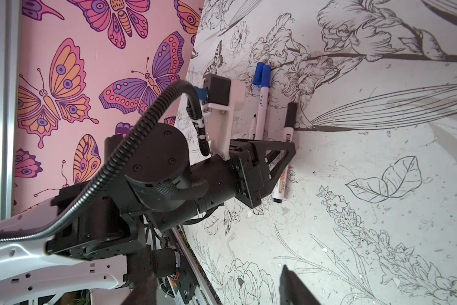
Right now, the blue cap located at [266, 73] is 32.5 centimetres from the gripper tips.
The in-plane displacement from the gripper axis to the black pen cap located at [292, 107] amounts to 11.2 centimetres right and 2.7 centimetres up.
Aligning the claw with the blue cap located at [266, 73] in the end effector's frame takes 8.6 centimetres right and 6.5 centimetres up.
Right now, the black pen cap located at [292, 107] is 26.3 centimetres from the gripper tips.
